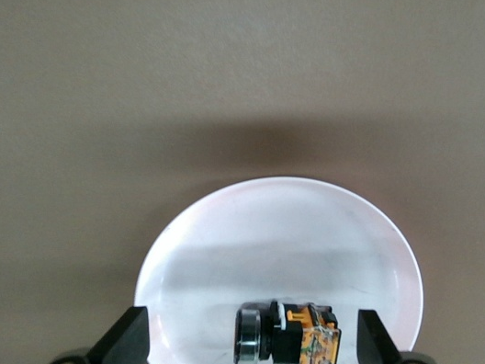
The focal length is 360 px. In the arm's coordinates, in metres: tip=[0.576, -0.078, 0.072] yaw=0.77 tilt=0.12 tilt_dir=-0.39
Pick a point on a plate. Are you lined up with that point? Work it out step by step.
Plate: at (287, 239)
Where the gripper would land: (256, 255)
Offset right in the picture ≈ 0.020 m
Offset up in the picture ≈ 0.010 m
Picture right, in the arm's axes = (cos(yaw), sin(yaw)) = (cos(0.77), sin(0.77)) = (0.718, 0.696)
Picture up, in the arm's axes = (-sin(yaw), cos(yaw)) = (-0.696, 0.718)
Move = offset right × picture right + offset up × picture up = 0.020 × (0.718, 0.696) + 0.010 × (-0.696, 0.718) = (0.007, 0.021) m
Goal = tip + move = (0.576, -0.078) + (0.007, 0.021) = (0.583, -0.057) m
Length of the move = √(0.007² + 0.021²) = 0.022 m
Lined up (within 0.02 m)? 0.022 ≥ 0.02, so no
